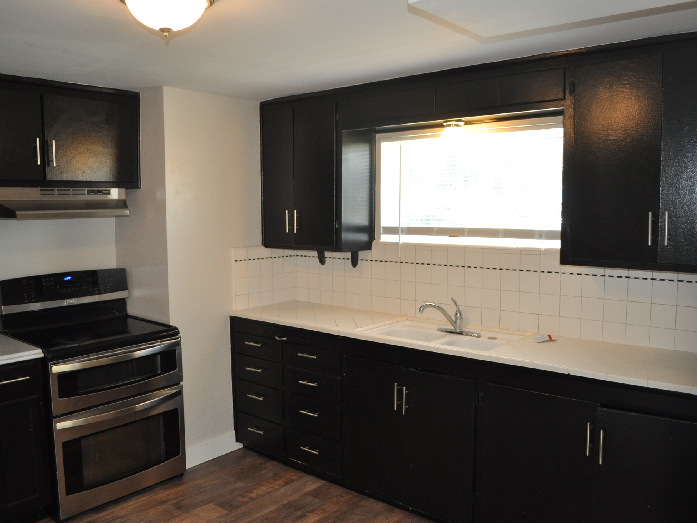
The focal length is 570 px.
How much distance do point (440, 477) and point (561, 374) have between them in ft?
2.77

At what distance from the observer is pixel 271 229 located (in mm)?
3885

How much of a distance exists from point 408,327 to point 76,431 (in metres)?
1.91

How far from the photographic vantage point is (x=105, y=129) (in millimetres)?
3340

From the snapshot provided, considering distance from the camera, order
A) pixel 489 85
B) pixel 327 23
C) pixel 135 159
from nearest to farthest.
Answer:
1. pixel 327 23
2. pixel 489 85
3. pixel 135 159

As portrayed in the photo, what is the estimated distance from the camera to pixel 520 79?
2.73m

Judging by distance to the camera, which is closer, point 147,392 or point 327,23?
point 327,23

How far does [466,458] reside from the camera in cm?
274

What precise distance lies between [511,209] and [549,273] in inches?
16.1

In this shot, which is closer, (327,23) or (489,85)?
(327,23)

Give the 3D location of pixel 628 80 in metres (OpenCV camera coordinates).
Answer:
(1.20, -0.77, 2.44)

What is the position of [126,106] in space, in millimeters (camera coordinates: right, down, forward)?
(-1345, -938, 3412)

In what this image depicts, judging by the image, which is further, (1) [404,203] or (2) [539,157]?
(1) [404,203]

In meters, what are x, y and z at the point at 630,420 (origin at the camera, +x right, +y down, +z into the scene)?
(1.12, 0.63, 2.27)

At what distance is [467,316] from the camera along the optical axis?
131 inches

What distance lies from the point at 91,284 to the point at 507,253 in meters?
2.53

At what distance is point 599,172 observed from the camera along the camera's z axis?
8.33 ft

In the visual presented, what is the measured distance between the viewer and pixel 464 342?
3150 mm

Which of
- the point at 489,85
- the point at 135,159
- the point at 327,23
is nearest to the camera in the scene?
the point at 327,23

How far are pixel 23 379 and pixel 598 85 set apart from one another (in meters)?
3.07

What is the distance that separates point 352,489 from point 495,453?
98cm

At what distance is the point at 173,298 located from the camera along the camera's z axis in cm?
345

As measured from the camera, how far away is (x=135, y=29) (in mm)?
2224
